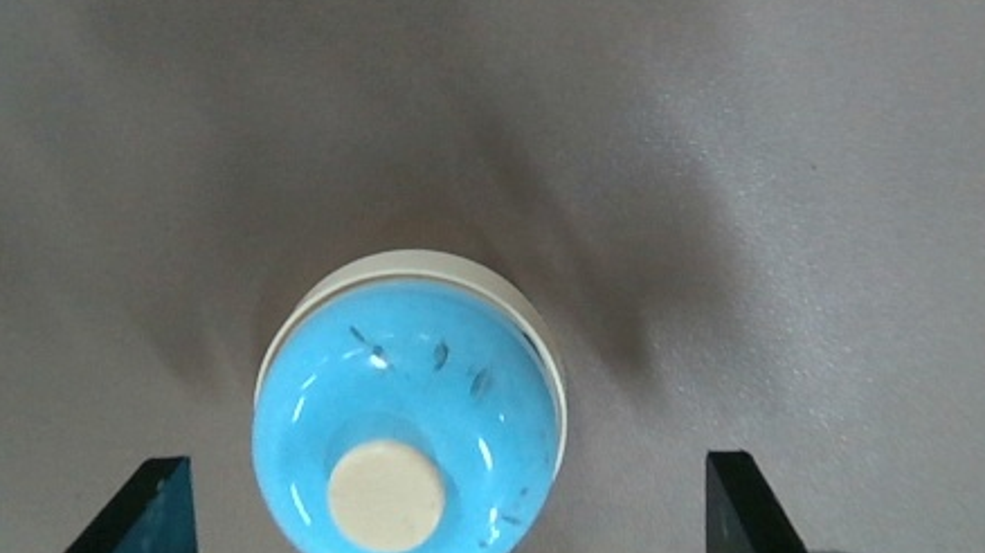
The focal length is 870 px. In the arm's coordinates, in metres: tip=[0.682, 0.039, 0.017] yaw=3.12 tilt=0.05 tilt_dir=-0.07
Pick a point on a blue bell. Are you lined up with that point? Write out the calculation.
Blue bell: pixel (410, 423)
Going straight down, the gripper lands at: (449, 468)
Gap right in the image: about -0.005 m
Gap up in the image: about 0.016 m
Image right, in the arm's axes = (cos(yaw), sin(yaw)) = (cos(3.12), sin(3.12)) = (-1.000, 0.022)
Image up, in the arm's axes = (-sin(yaw), cos(yaw)) = (-0.022, -1.000)
Move = gap right * image right + gap up * image up = -0.005 * (-1.000, 0.022) + 0.016 * (-0.022, -1.000) = (0.005, -0.016) m
Goal = tip + move = (0.682, 0.039) + (0.005, -0.016) = (0.687, 0.023) m
Length of the move = sqrt(0.005^2 + (-0.016)^2) = 0.017 m
Lined up (within 0.02 m)? 0.017 < 0.02, so yes
